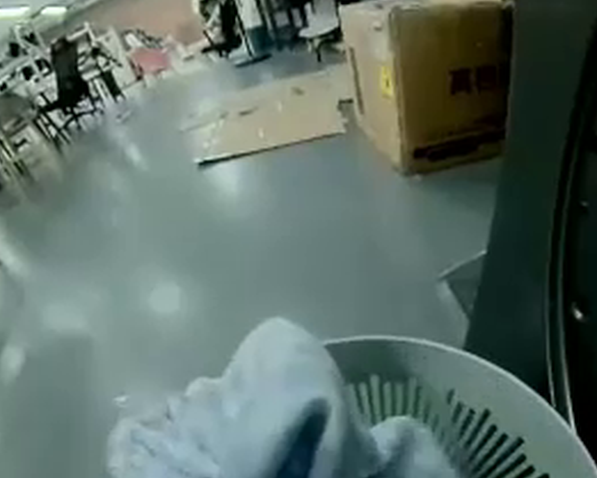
(1) Find the basket. Give the pixel, then the depth in centimetres.
Solution: (520, 433), 24.8 cm
(2) How far does pixel (223, 106) lie from the point of view of this shot (centimetres)? Just the number.
Solution: 223.0
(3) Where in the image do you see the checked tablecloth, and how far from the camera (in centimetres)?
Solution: Not visible
